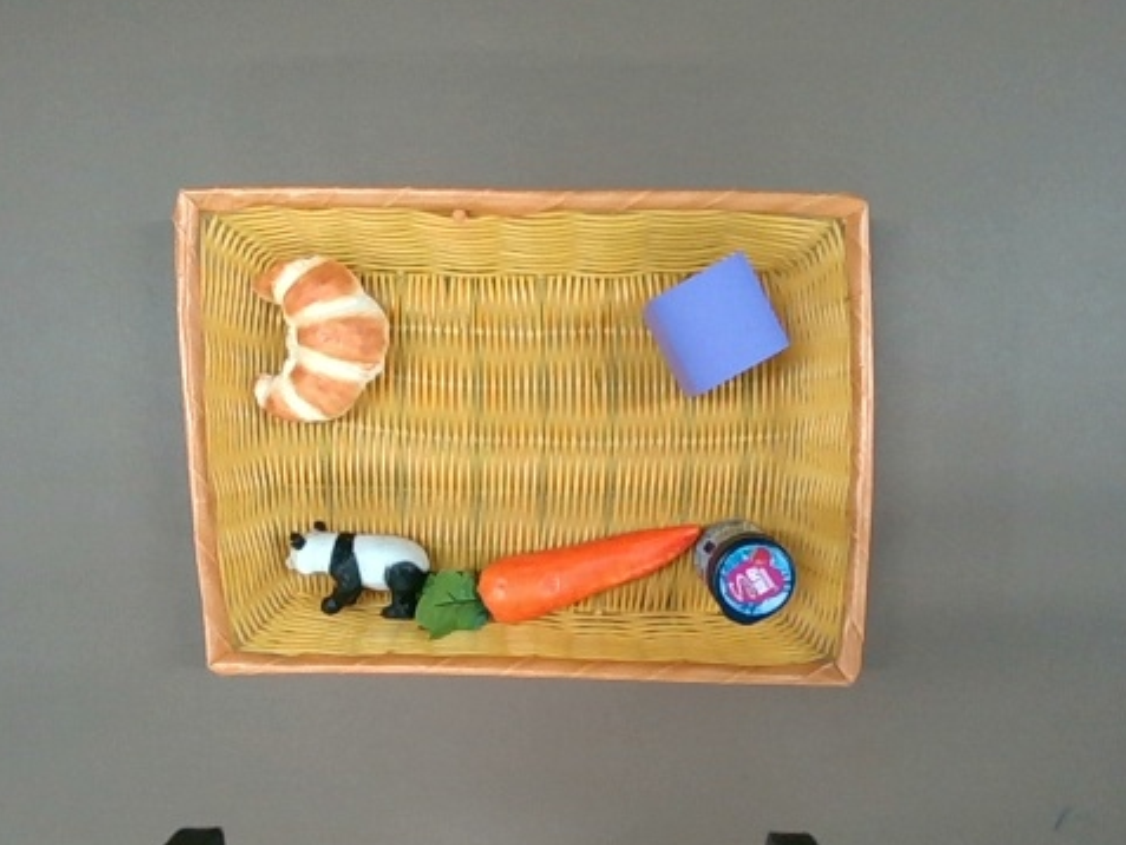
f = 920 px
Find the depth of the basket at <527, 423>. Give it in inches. 23.1 inches.
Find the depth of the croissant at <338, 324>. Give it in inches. 21.0 inches.
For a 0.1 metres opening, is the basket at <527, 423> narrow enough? No
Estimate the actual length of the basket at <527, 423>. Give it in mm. Approximately 397 millimetres.
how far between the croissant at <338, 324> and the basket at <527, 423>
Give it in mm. Around 132 millimetres.
